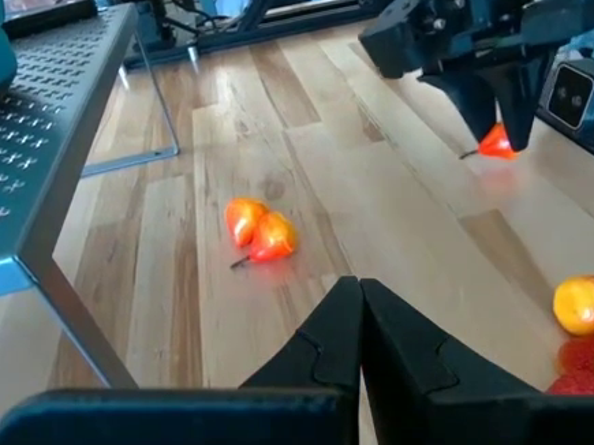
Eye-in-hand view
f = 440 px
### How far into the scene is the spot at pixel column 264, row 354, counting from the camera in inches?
10 inches.

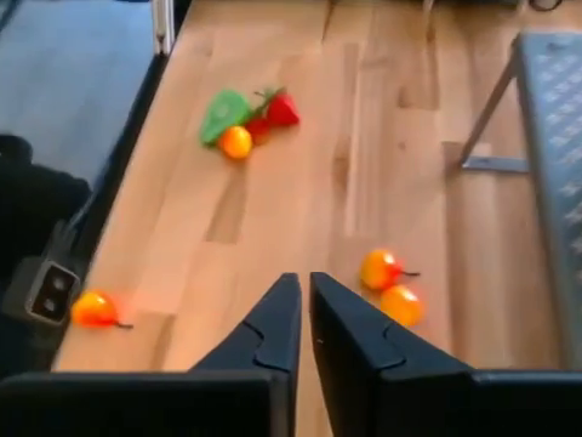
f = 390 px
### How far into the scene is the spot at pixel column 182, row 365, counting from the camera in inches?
12 inches.

